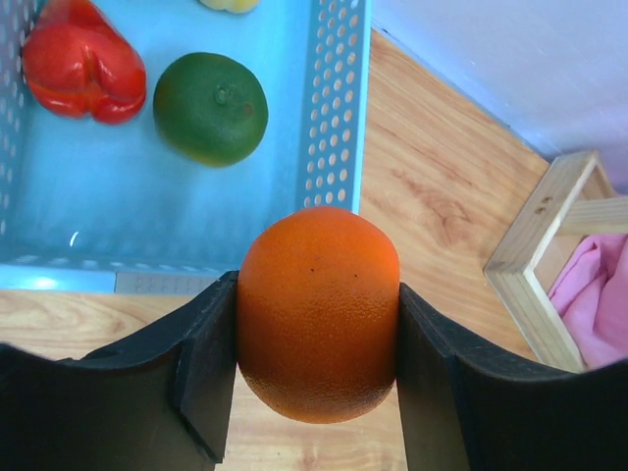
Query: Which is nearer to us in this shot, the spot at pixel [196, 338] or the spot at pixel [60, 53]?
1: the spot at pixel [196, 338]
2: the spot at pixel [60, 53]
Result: 1: the spot at pixel [196, 338]
